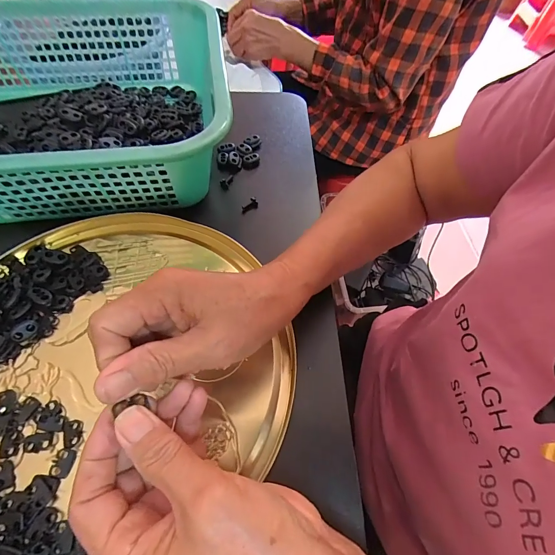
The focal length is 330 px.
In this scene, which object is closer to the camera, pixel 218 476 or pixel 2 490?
pixel 218 476

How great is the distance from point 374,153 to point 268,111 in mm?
383

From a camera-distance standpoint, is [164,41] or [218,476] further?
[164,41]

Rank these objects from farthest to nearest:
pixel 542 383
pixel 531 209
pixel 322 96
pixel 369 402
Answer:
pixel 322 96
pixel 369 402
pixel 531 209
pixel 542 383

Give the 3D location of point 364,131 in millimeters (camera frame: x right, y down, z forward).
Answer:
(201, -338, 774)

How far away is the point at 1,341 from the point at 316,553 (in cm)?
27.7

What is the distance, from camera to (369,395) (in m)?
0.36

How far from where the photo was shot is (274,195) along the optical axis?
0.41 meters

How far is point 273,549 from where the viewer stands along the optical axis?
0.14 metres

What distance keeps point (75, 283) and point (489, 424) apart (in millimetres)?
333

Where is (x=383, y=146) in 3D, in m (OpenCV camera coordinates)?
(0.239, -0.295, 0.753)

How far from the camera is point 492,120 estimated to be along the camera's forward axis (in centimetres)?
25.1

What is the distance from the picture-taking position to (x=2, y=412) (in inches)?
9.86

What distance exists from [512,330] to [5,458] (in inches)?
13.46

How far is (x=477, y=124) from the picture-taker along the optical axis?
26.7cm

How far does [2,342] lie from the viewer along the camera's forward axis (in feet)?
0.89

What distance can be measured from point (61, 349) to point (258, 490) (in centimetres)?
21.3

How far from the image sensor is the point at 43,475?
0.754 feet

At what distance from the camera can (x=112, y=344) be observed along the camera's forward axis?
17.9 centimetres

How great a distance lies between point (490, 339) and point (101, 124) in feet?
1.30

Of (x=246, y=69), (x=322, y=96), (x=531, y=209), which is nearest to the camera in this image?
(x=531, y=209)

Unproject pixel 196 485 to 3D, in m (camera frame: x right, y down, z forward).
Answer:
(-0.036, 0.092, 0.148)

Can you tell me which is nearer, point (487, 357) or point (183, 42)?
point (487, 357)
